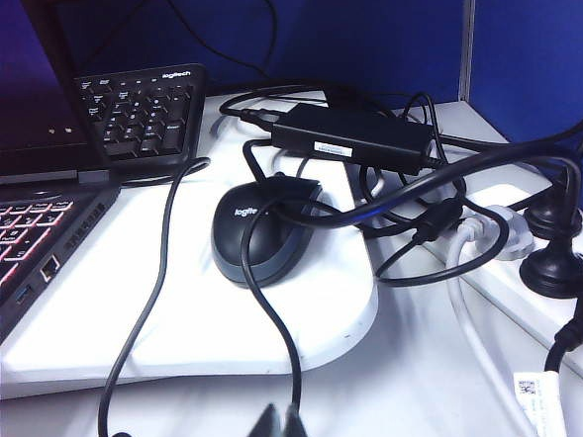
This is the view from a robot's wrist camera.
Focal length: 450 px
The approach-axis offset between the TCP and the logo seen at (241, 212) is 16.4cm.
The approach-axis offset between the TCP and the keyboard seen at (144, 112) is 37.4cm.
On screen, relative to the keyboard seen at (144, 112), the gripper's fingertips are lower.
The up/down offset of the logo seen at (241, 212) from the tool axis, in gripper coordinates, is 4.2cm down.
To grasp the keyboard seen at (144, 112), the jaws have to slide left.
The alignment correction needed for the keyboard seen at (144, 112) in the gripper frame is 17.3cm to the left and 4.7cm down.
